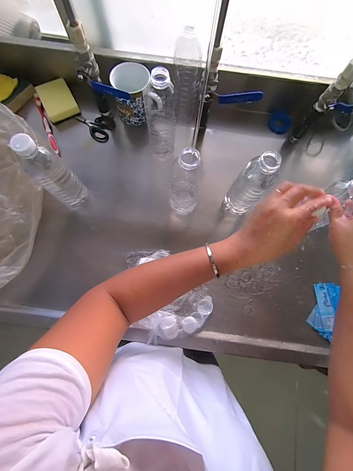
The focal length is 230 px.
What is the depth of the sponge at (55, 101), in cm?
57.8
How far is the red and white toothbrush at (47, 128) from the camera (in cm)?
57.0
